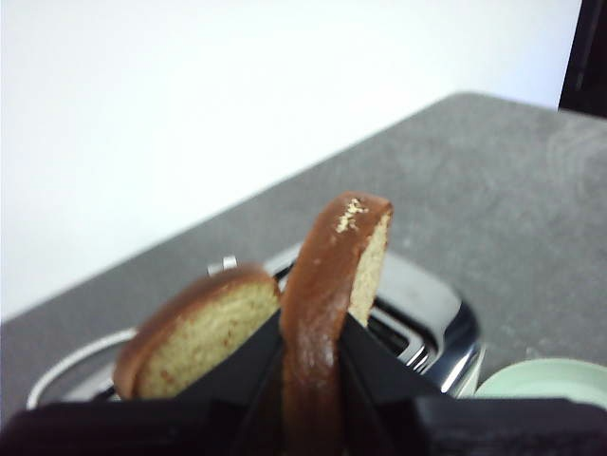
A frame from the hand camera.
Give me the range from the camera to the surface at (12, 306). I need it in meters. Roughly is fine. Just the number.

0.59

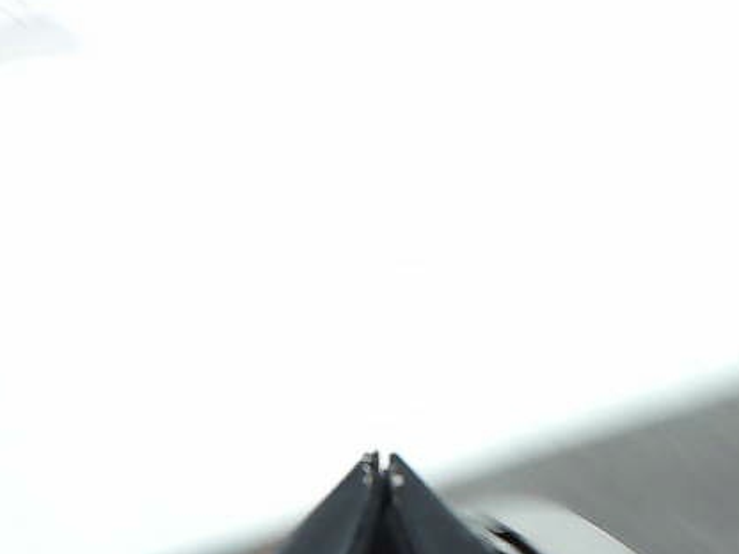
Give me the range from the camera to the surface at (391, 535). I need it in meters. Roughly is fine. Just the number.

0.10

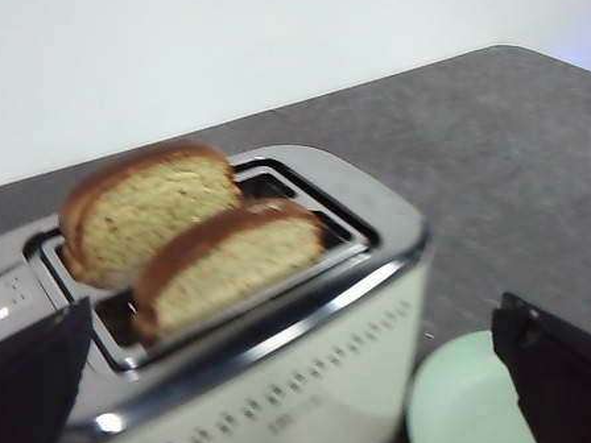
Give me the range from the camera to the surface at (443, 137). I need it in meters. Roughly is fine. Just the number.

0.84

